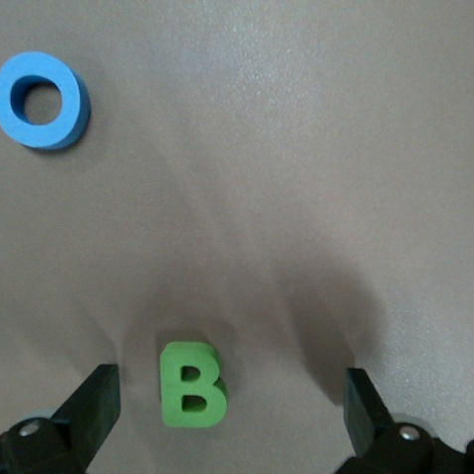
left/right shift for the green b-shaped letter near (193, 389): left by 1.3 centimetres
